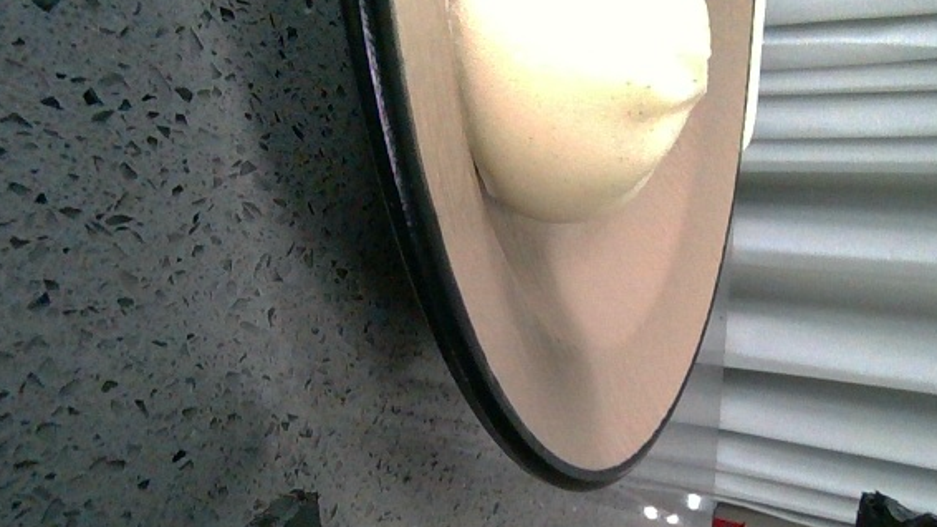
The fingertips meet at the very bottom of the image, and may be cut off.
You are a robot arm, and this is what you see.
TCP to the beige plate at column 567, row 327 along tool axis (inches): 3
